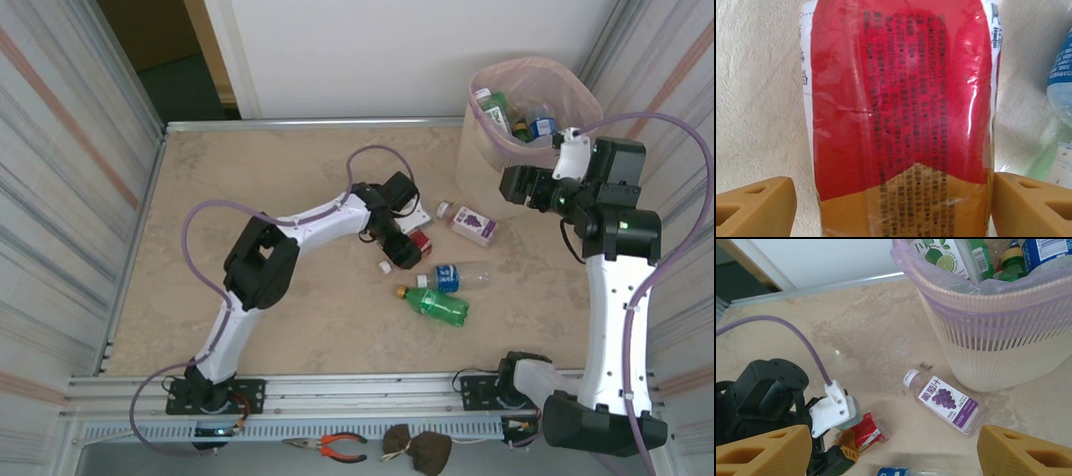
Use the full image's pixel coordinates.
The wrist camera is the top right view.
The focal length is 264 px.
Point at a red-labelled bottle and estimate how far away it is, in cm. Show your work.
Location: (897, 98)
Edges: (805, 113), (994, 113)
Size in pixels = 994 − 805 = 189 px
Real size ≈ 5.1 cm
Depth = focal length × real size / size in pixels = 264 × 5.1 / 189 = 7.1 cm
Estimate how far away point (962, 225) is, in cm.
7.3
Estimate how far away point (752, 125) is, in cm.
11.2
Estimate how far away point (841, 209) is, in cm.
7.1
